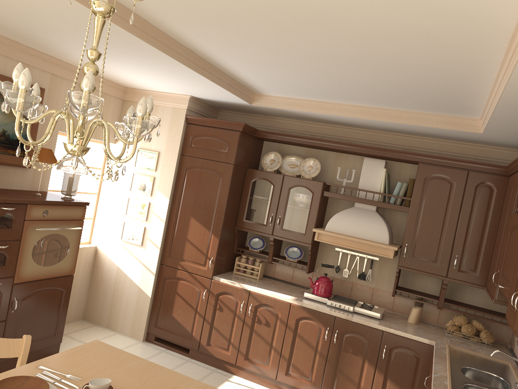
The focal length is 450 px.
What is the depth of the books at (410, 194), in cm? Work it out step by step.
Endpoints: (412, 178), (406, 207)
True size ≈ 26.3 cm
Apparent size = √((412 − 406)² + (207 − 178)²) = 30 px
Depth = focal length × true size / apparent size = 450 × 26.3 / 30 = 394.5 cm
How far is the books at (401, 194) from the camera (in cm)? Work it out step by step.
Endpoints: (406, 183), (398, 205)
True size ≈ 21.2 cm
Apparent size = √((406 − 398)² + (205 − 183)²) = 23 px
Depth = focal length × true size / apparent size = 450 × 21.2 / 23 = 414.8 cm
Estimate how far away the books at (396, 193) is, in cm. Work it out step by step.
Endpoints: (400, 182), (391, 203)
True size ≈ 21.6 cm
Apparent size = √((400 − 391)² + (203 − 182)²) = 23 px
Depth = focal length × true size / apparent size = 450 × 21.6 / 23 = 422.6 cm
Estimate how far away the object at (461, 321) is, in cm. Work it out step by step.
Endpoints: (452, 320), (467, 321)
True size ≈ 12.8 cm
Apparent size = √((467 − 452)² + (321 − 320)²) = 15 px
Depth = focal length × true size / apparent size = 450 × 12.8 / 15 = 384.0 cm
